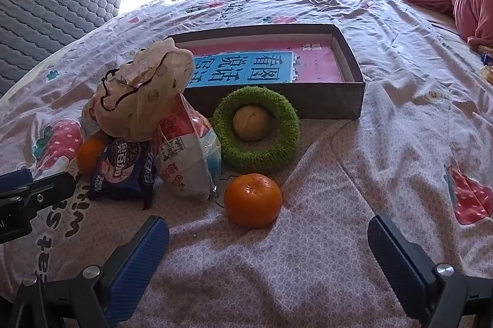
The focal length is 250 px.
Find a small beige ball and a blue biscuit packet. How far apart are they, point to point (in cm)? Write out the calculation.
Small beige ball: pixel (253, 123), depth ≈ 20.8 cm
Blue biscuit packet: pixel (125, 171), depth ≈ 18.1 cm
Difference in the image plane ≈ 11.1 cm
Depth difference = 20.8 - 18.1 = 2.7 cm
Total distance = √(difference in the image plane² + depth difference²) = √(11.1² + 2.7²) = 11.4 cm
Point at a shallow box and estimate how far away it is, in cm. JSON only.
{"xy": [326, 87], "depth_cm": 21.8}
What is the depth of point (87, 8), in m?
0.69
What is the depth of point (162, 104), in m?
0.16
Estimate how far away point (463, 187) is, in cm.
17.1
